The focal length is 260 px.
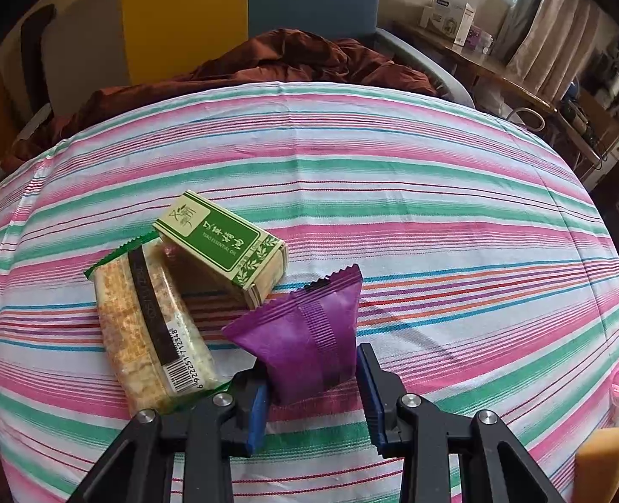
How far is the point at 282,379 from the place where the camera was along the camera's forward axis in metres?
0.09

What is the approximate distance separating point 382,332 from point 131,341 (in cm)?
12.8

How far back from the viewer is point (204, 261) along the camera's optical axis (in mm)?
115

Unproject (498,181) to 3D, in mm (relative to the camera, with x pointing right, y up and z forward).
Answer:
(195, 80, 215)

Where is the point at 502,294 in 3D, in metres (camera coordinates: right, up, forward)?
(0.139, -0.027, 0.149)

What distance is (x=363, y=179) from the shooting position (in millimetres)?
189

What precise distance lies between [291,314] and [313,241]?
0.241ft

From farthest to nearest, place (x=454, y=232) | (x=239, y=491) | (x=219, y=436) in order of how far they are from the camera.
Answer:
1. (x=454, y=232)
2. (x=239, y=491)
3. (x=219, y=436)

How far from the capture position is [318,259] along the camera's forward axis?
5.98 inches

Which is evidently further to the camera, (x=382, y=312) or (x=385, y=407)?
(x=382, y=312)

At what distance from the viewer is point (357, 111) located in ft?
0.80

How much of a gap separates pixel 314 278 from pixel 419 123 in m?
0.22

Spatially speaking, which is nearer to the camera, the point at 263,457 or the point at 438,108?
the point at 263,457

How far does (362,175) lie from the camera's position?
192mm

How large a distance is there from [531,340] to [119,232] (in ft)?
1.02

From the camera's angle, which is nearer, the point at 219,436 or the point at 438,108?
the point at 219,436

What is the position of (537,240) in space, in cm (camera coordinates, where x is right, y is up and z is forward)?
(21.9, 1.9, 18.1)

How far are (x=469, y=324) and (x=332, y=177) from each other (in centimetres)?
13.8

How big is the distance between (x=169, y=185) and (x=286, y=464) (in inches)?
7.76

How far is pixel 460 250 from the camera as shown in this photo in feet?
0.54

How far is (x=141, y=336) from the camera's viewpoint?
0.10m

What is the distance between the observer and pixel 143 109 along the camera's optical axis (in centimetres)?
24.2

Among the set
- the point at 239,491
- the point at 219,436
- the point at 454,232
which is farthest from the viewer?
the point at 454,232
